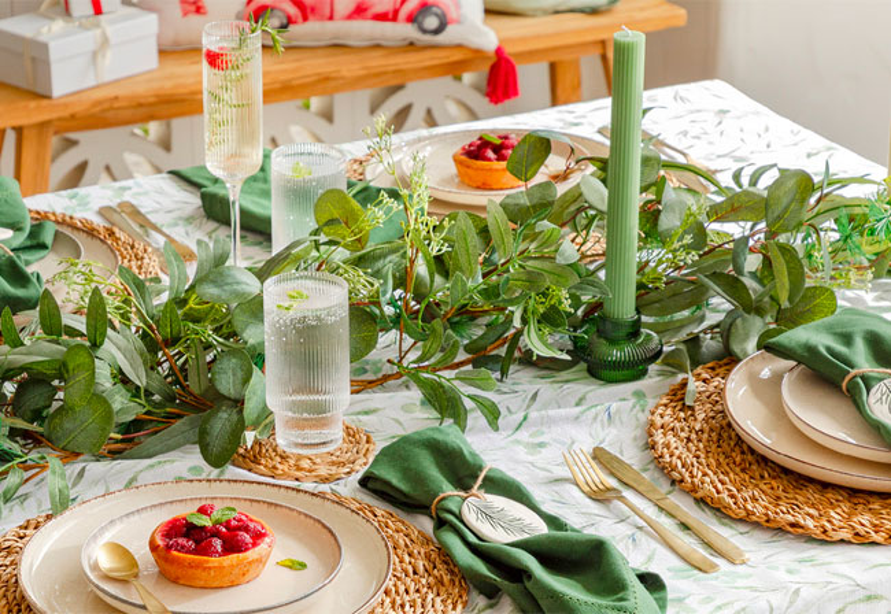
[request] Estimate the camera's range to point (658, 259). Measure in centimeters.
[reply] 164.6 centimeters
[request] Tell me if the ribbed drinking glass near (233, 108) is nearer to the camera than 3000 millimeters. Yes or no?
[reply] Yes
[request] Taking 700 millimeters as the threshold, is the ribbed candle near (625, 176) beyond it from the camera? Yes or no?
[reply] Yes
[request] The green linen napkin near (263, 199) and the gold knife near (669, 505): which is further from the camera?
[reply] The green linen napkin
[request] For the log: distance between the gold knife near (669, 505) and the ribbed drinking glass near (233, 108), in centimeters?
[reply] 55.4 centimeters
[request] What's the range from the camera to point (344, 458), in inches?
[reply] 57.4 inches
